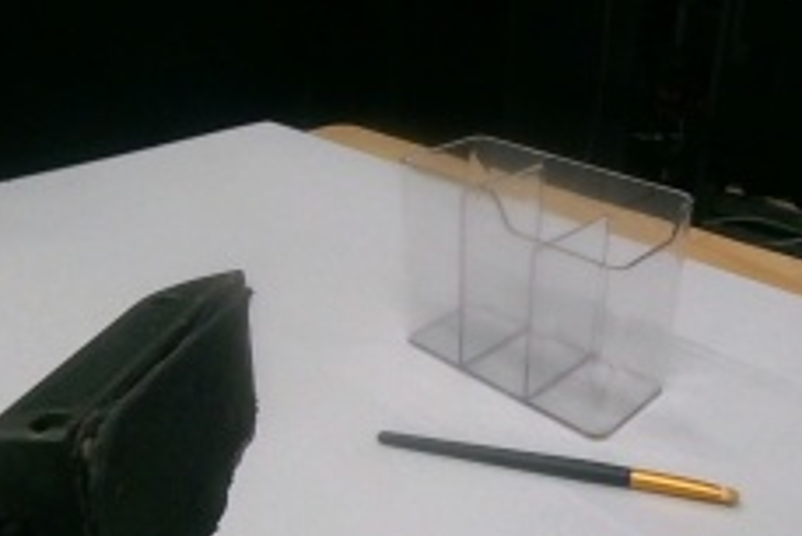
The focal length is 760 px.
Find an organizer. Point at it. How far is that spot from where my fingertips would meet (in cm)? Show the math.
Where the fingertips would meet: pixel (545, 323), depth: about 11.2 cm
Organizer: pixel (593, 289), depth: about 31.0 cm
Ahead = object depth - fingertip depth = 31.0 - 11.2 = 19.8 cm
Right of the fingertips: about 3.5 cm
Down from the fingertips: about -0.3 cm
Straight-line distance = sqrt(ahead^2 + right^2 + down^2) = sqrt(19.8^2 + 3.5^2 + (-0.3)^2) = 20.1 cm
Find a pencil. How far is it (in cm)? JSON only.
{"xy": [555, 464], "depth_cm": 32.0}
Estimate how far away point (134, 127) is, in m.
1.318
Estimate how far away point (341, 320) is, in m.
0.429
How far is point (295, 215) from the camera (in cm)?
56.0
